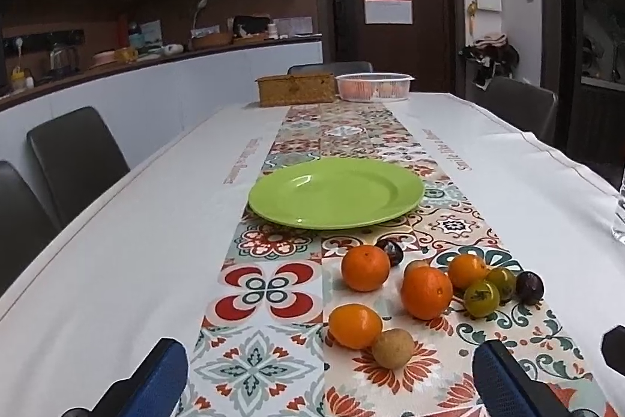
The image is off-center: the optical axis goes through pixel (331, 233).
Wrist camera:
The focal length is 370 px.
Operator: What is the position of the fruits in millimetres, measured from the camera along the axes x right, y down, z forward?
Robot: 69, 37, 262
